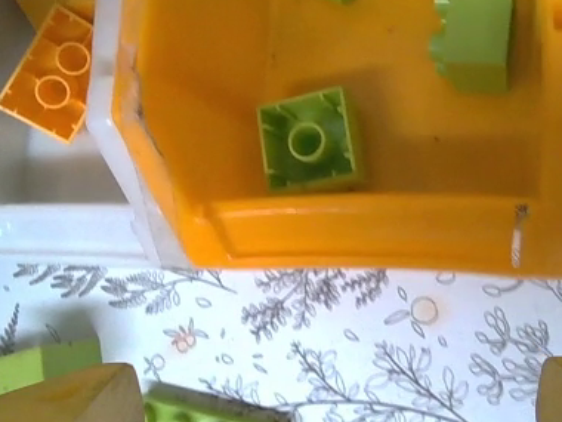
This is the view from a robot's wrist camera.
(1) Tell me how far into the scene the surface at (311, 341) sits, measured from the camera. No need to be exact.
Solution: 215 mm
(2) Depth to the surface at (2, 83), please. No need to be exact.
Solution: 263 mm
(3) Where in the image do you see an orange bin, and how far from the camera (in mm)?
Solution: (358, 231), 167 mm
